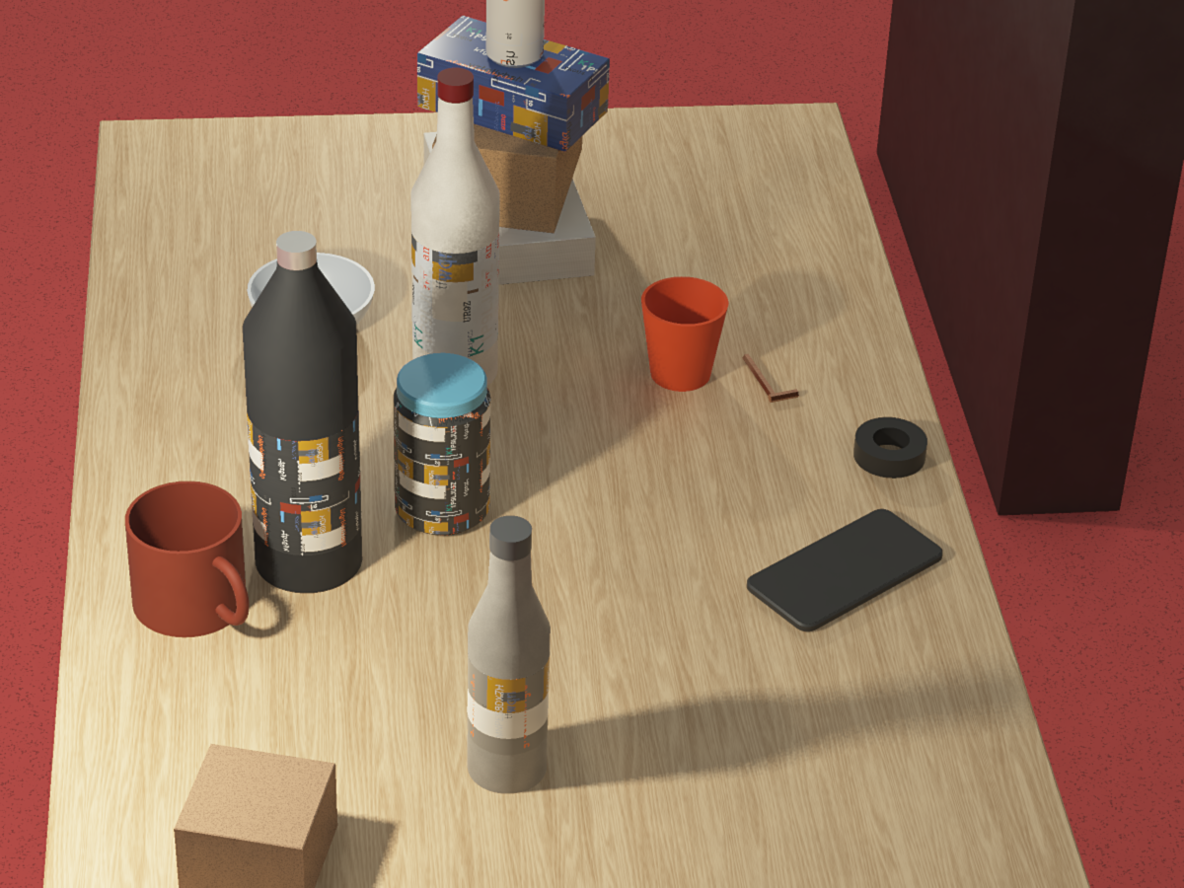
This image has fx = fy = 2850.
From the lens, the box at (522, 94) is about two hundred sixty centimetres away.
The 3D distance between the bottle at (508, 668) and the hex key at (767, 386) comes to fifty-seven centimetres.
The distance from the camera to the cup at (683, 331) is two hundred forty-nine centimetres.
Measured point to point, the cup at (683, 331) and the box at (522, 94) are twenty-nine centimetres apart.
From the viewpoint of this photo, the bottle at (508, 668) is two hundred five centimetres away.
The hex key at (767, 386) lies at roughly two hundred fifty-four centimetres from the camera.
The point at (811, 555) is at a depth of two hundred thirty-five centimetres.
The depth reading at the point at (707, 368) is two hundred fifty-three centimetres.
